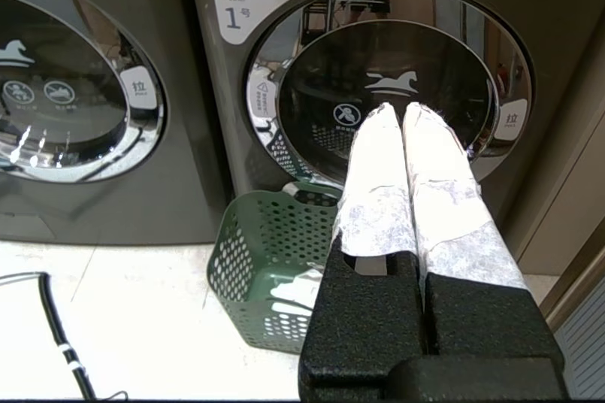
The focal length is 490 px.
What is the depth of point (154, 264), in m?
1.294
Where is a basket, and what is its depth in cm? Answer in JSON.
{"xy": [273, 242], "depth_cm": 122.9}
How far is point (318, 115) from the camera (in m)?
0.938
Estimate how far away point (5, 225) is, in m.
1.241
